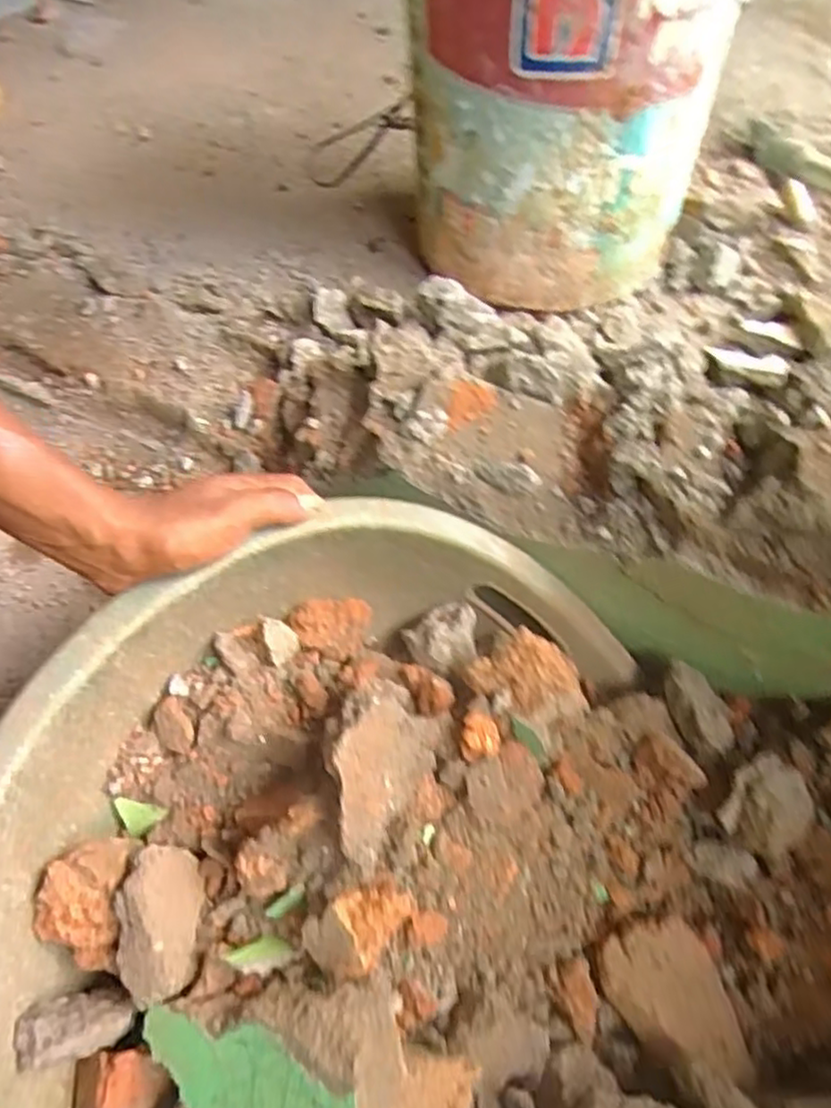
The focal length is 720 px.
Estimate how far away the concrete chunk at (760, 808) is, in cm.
41.8
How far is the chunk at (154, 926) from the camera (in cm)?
39.8
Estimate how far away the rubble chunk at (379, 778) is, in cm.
40.0
